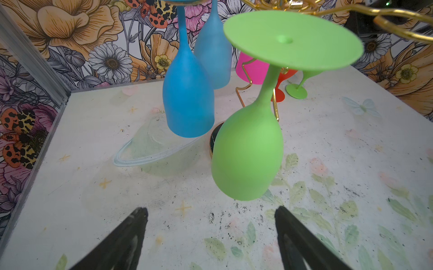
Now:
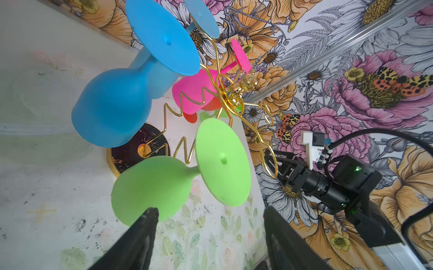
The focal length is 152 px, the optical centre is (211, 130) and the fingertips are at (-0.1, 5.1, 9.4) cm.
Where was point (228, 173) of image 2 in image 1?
[301, 46]
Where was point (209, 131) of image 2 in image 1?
[242, 24]
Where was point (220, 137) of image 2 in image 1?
[265, 24]
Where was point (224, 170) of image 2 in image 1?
[292, 47]
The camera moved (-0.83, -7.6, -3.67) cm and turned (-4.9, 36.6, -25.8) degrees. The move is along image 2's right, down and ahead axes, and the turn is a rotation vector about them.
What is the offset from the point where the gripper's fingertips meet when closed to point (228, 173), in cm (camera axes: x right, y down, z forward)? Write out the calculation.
Match in image 1: (301, 46)
Lens distortion: small
Corrected for the turn = (301, 46) rotated by (4.9, -36.6, 25.8) degrees = (224, 68)
Shift in y = 68 - 173 = -105 px
Pixels from centre = 68 - 130 = -62 px
Depth = (focal length * move down - pixels from centre * move ahead) / shift = (152 * (-7.6) - (-62) * (-3.67)) / (-105) = (-1155.2 - 227.54) / (-105) = -1382.74 / (-105) = 13.2 cm
Right of the camera: about 1.5 cm
Down from the camera: about 3.5 cm
Offset = (right, down, depth) - fingertips = (1.5, 3.5, 13.2) - (-0.1, 5.1, 9.4) = (1.6, -1.6, 3.8) cm
Between the fingers? no
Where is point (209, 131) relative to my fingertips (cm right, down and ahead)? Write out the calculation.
Match in image 1: (242, 24)
Lens distortion: small
Corrected for the turn = (242, 24) rotated by (4.9, -36.6, 25.8) degrees = (193, 10)
Shift in y = 10 - 131 = -121 px
Pixels from centre = 10 - 130 = -120 px
Depth = (focal length * move down - pixels from centre * move ahead) / shift = (152 * (-7.6) - (-120) * (-3.67)) / (-121) = (-1155.2 - 440.4) / (-121) = -1595.6 / (-121) = 13.2 cm
Right of the camera = (x - centre x) * depth / focal length = (209 - 211) * 13.2 / 152 = -0.2 cm
Down from the camera = (y - centre y) * depth / focal length = (131 - 130) * 13.2 / 152 = 0.1 cm
Offset = (right, down, depth) - fingertips = (-0.2, 0.1, 13.2) - (-0.1, 5.1, 9.4) = (-0.1, -5.0, 3.8) cm
Between the fingers? no
